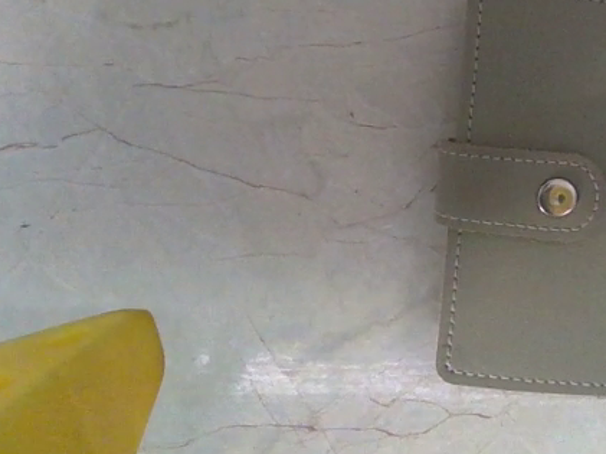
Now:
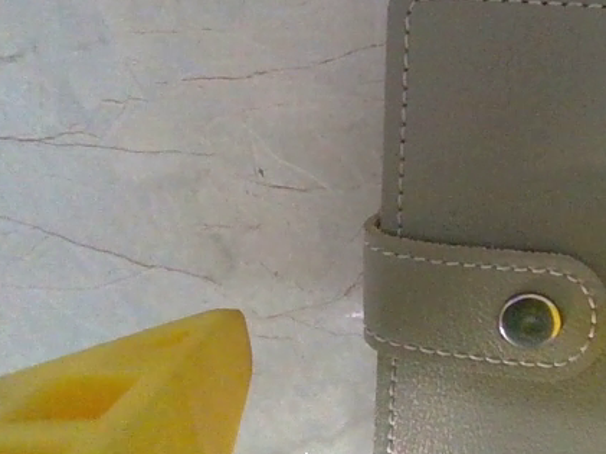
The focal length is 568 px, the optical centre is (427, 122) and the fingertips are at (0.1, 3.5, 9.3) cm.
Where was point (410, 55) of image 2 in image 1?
[482, 27]
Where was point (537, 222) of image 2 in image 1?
[562, 132]
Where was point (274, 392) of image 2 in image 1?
[347, 287]
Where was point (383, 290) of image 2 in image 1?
[456, 182]
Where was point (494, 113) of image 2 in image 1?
[535, 63]
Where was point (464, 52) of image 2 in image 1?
[516, 25]
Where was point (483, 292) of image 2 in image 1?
[527, 178]
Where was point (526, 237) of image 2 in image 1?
[554, 142]
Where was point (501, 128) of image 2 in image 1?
[539, 73]
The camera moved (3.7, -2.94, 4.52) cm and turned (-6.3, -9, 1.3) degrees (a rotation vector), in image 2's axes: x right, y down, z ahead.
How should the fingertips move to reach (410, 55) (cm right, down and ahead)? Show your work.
In image 1: (482, 27)
Lens distortion: small
Corrected for the turn = (482, 27) rotated by (6.3, 9, -1.3) degrees = (574, -45)
Parallax in x = 574 - 410 = 164 px
Pixels from centre = 574 - 427 = 147 px
Depth = (focal length · move right - pixels from centre · move ahead) / parallax = (568 · 3.7 - 147 · 4.52) / 164 = (2101.6 - 664.44) / 164 = 1437.16 / 164 = 8.8 cm
Right of the camera = (x - centre x) · depth / focal length = (410 - 427) · 8.8 / 568 = -0.3 cm
Down from the camera = (y - centre y) · depth / focal length = (55 - 122) · 8.8 / 568 = -1.0 cm
Offset = (right, down, depth) - fingertips = (-0.3, -1.0, 8.8) - (0.1, 3.5, 9.3) = (-0.4, -4.5, -0.5) cm
Would closing now pinch that exact spot? no
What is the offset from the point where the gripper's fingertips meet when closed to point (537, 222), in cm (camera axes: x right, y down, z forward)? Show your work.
In image 1: (562, 132)
Lens distortion: small
Corrected for the turn = (562, 132) rotated by (6.3, 9, -1.3) degrees = (661, 64)
Parallax in y = 64 - 222 = -158 px
Pixels from centre = 64 - 122 = -58 px
Depth = (focal length · move down - pixels from centre · move ahead) / parallax = (568 · (-2.94) - (-58) · 4.52) / (-158) = (-1669.92 - (-262.16)) / (-158) = -1407.76 / (-158) = 8.9 cm
Right of the camera = (x - centre x) · depth / focal length = (537 - 427) · 8.9 / 568 = 1.7 cm
Down from the camera = (y - centre y) · depth / focal length = (222 - 122) · 8.9 / 568 = 1.6 cm
Offset = (right, down, depth) - fingertips = (1.7, 1.6, 8.9) - (0.1, 3.5, 9.3) = (1.6, -1.9, -0.4) cm
Would closing now pinch that exact spot? no
